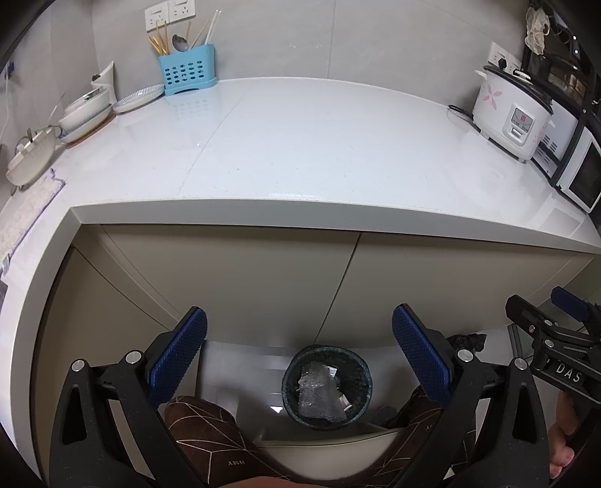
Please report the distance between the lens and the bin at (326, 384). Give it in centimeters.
67 cm
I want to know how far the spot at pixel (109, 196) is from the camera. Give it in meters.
0.21 m
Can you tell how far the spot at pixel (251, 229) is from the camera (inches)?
10 in
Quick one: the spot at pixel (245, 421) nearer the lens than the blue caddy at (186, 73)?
no
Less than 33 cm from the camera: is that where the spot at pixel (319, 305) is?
no
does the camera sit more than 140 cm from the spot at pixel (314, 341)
no
